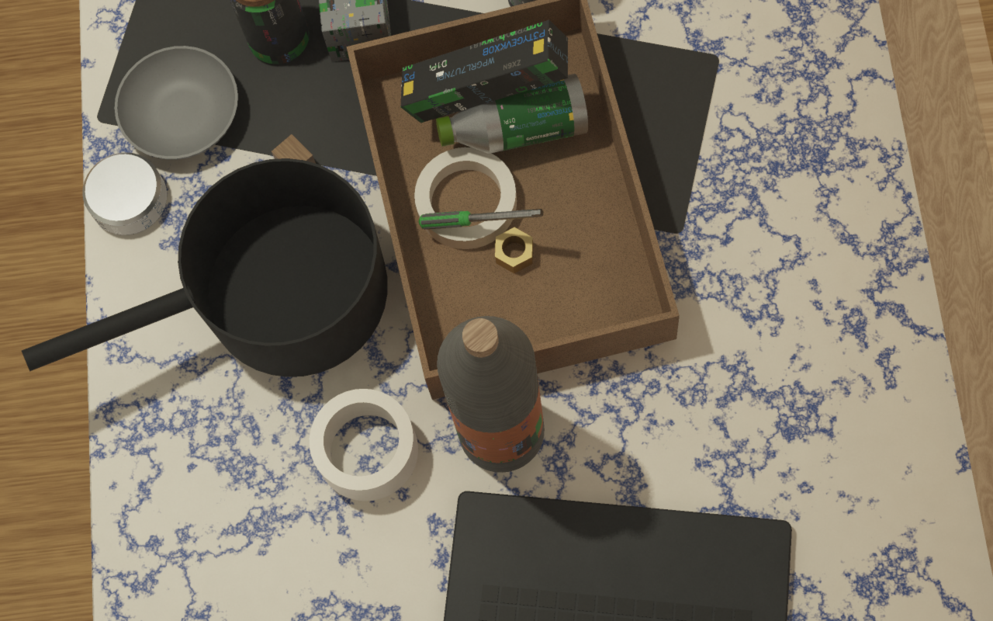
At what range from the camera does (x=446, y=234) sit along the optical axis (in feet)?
5.875

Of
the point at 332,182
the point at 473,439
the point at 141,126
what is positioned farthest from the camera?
the point at 141,126

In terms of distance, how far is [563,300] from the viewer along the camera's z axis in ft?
5.852

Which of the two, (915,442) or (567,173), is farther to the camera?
(567,173)

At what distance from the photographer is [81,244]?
2876mm

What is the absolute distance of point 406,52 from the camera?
1.844 m

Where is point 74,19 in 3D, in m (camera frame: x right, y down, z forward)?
(-0.744, -0.513, 3.018)

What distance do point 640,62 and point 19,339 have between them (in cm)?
138.2

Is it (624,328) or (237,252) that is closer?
(624,328)

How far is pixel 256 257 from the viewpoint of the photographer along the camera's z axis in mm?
1821

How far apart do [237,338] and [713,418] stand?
19.08 inches

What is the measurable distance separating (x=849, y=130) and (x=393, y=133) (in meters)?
0.490

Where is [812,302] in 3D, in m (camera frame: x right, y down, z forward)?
(0.327, -0.008, 1.771)

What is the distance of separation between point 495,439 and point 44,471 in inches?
53.48

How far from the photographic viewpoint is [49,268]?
2.865 m

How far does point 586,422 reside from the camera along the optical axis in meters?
1.743

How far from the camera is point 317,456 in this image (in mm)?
1699
